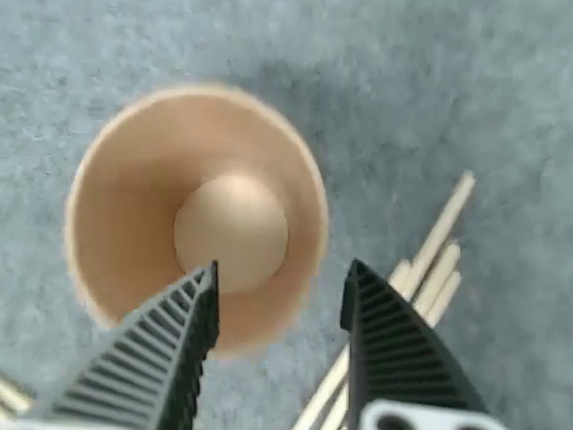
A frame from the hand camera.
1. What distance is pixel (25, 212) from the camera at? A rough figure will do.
21 centimetres.
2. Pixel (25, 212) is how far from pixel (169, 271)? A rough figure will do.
8 centimetres.
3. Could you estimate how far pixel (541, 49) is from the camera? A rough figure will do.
21 centimetres.
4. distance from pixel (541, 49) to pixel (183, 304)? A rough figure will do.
19 centimetres.
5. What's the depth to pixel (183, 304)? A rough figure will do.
11 centimetres.
